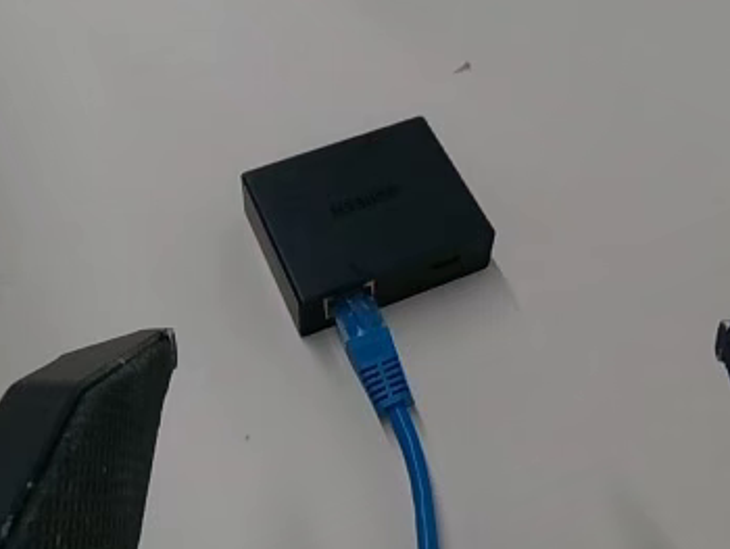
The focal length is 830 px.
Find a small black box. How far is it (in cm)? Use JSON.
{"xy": [374, 209], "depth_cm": 20.8}
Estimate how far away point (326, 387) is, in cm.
20.3
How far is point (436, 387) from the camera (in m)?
0.203
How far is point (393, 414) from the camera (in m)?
0.192
